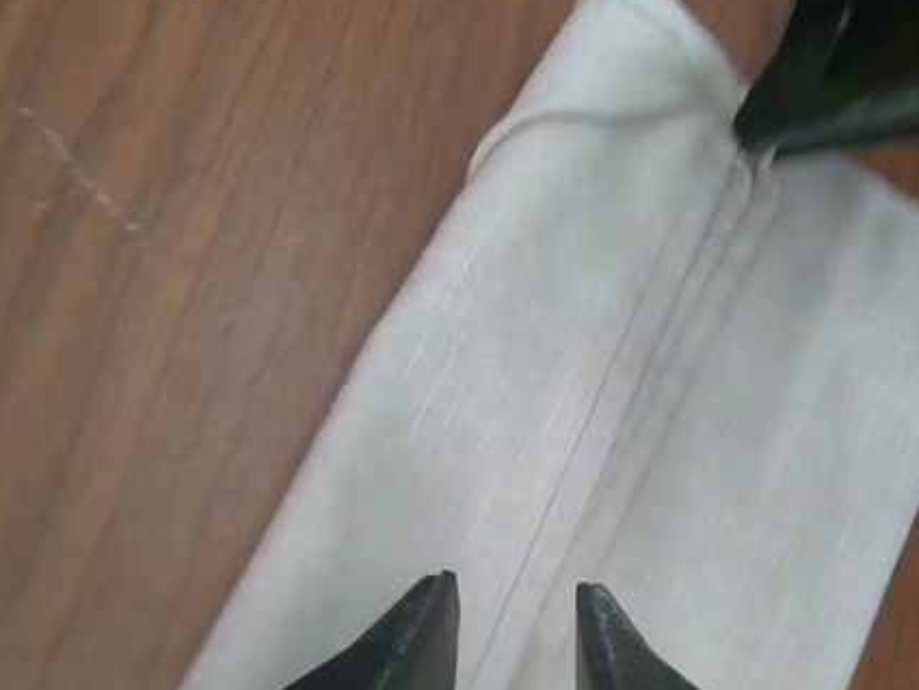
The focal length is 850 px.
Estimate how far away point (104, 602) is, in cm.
19.9
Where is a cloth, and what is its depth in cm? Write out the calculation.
Location: (664, 368)
Edge pixels: (362, 356), (866, 634)
Size in the image = sqrt((866 - 362)^2 + (634 - 356)^2) = 576 px
Physical size: about 17.1 cm
Distance from the camera = focal length * physical size / size in the image = 850 * 17.1 / 576 = 25.2 cm
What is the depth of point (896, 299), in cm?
27.7
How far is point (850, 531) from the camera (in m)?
0.261
